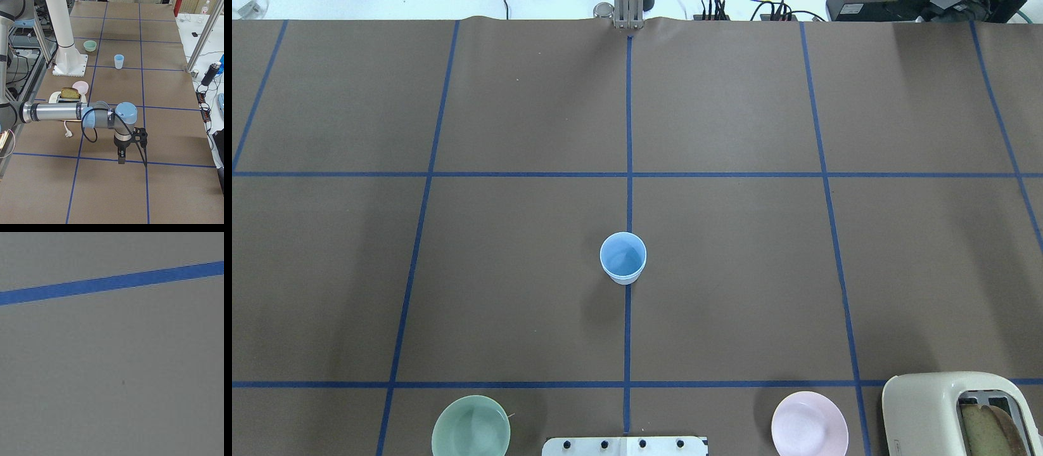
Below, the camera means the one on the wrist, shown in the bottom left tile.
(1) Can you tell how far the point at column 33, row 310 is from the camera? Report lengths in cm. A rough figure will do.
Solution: About 37 centimetres.
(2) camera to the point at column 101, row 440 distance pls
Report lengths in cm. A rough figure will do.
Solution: Around 36 centimetres.
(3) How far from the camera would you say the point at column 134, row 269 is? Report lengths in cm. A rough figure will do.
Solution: Estimated at 35 centimetres.
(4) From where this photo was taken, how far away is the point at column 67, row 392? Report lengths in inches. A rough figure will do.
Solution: It's 14 inches away.
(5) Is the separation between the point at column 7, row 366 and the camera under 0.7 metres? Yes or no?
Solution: yes
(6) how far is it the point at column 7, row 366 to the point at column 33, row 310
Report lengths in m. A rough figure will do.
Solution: It comes to 0.05 metres.
